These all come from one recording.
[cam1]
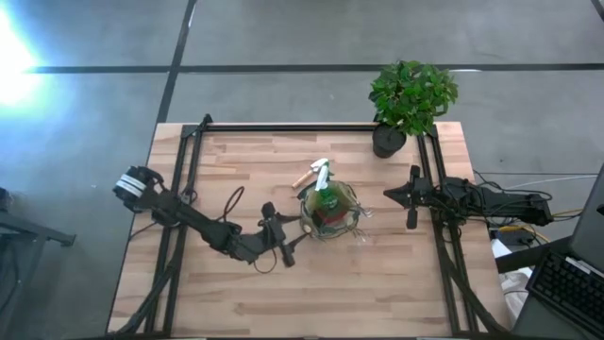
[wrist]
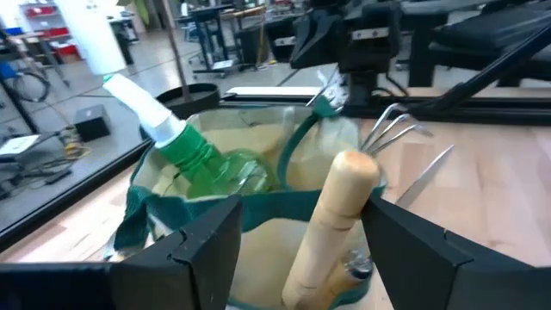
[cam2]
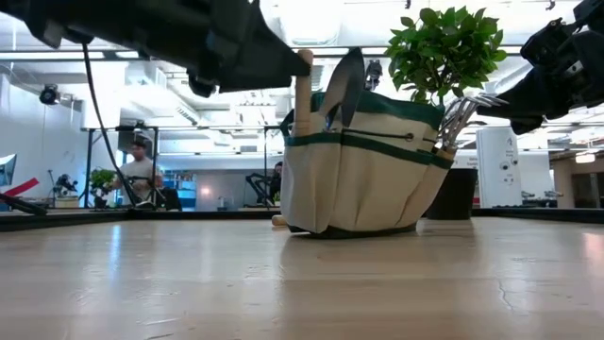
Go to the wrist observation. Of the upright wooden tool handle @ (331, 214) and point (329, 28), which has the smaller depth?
the upright wooden tool handle @ (331, 214)
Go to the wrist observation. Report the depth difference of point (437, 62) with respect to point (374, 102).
approximately 15.0 cm
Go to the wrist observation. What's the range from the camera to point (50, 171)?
approximately 227.3 cm
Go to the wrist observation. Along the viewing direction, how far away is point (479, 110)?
approximately 42.7 cm
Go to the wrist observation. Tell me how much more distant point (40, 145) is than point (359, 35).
approximately 237.4 cm
